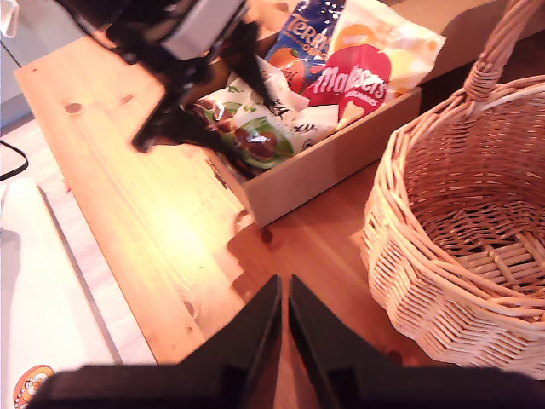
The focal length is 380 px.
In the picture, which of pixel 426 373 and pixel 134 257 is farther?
pixel 134 257

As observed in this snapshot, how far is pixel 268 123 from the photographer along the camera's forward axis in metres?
0.36

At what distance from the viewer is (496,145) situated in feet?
0.97

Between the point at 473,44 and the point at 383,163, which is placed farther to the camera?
the point at 473,44

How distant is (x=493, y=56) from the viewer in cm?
22.7

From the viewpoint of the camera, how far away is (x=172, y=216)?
41.9 centimetres

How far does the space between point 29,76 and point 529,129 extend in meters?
0.74

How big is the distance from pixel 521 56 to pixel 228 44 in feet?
1.22

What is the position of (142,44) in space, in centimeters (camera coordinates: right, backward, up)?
(-9.5, -27.2, 11.4)

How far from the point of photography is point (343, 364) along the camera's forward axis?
0.254ft

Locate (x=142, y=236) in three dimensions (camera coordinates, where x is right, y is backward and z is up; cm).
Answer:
(-14.4, -41.0, -3.2)

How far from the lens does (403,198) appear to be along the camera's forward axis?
0.707ft

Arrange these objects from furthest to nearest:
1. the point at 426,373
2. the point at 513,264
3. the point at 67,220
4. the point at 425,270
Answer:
the point at 67,220 > the point at 513,264 > the point at 425,270 > the point at 426,373

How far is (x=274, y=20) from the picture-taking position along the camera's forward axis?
628mm

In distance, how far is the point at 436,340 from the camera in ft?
0.73

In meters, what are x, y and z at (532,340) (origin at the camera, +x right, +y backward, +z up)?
(0.118, -0.178, -0.062)

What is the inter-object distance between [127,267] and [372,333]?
0.799 ft

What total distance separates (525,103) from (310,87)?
21.0 cm

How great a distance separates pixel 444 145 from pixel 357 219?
120 mm

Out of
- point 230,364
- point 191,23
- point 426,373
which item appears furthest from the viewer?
point 191,23

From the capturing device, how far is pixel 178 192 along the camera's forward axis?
0.44m

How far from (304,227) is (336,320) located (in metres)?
0.28

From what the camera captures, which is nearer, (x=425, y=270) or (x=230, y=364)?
(x=230, y=364)
